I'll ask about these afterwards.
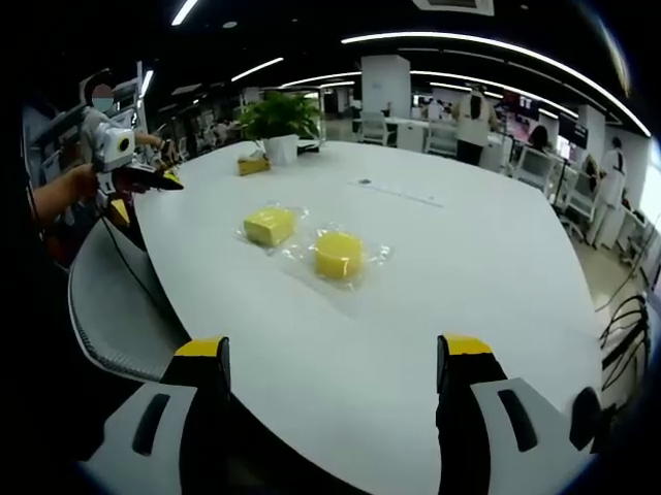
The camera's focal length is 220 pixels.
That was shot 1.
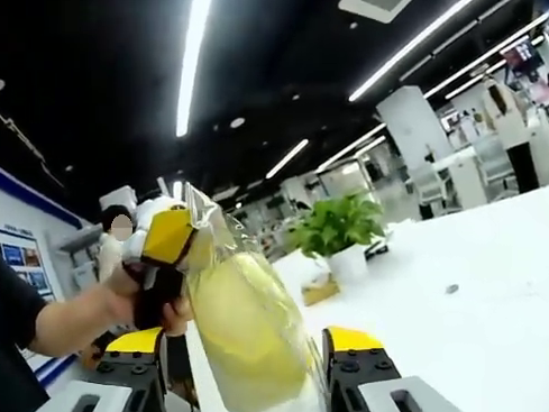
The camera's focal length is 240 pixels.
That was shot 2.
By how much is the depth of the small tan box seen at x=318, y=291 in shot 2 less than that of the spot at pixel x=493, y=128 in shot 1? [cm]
103.9

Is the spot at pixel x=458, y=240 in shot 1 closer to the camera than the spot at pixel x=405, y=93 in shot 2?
Yes

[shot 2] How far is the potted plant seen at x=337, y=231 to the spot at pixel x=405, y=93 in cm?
541.4

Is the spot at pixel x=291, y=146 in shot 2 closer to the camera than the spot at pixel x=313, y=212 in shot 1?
No

